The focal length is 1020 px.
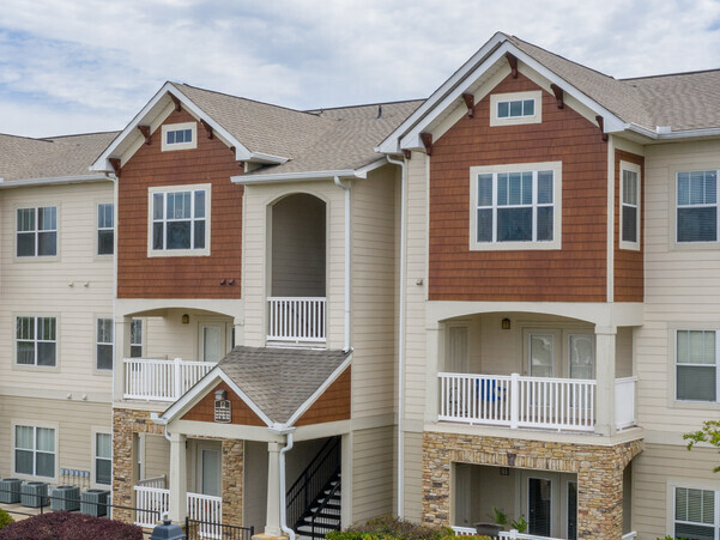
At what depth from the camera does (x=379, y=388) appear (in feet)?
80.8

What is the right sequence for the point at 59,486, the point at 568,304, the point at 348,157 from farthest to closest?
1. the point at 59,486
2. the point at 348,157
3. the point at 568,304

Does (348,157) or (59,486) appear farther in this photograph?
(59,486)

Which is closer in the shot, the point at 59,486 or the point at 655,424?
the point at 655,424

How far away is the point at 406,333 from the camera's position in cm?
2326

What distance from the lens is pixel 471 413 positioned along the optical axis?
21866 mm

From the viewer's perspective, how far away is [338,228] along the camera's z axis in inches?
953

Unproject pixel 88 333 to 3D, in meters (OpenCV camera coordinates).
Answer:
(-8.01, 1.87, 29.75)

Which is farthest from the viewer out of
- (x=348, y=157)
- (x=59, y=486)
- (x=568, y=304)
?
(x=59, y=486)

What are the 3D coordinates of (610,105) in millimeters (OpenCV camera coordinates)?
(4954, -3250, 20614)

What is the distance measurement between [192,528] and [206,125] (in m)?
9.95

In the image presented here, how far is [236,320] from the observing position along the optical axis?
25591 mm

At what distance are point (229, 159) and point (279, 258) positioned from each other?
284 cm

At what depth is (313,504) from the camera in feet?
81.2

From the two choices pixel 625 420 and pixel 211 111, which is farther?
pixel 211 111

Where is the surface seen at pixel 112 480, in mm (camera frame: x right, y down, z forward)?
(-6751, 5733, 27407)

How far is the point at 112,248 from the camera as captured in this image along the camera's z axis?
96.6ft

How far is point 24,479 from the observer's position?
30.9 meters

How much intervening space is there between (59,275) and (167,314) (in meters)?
4.47

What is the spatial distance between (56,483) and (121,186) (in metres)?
9.32

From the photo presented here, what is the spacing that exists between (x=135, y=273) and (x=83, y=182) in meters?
4.39

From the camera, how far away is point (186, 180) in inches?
1033

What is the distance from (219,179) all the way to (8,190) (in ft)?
29.8
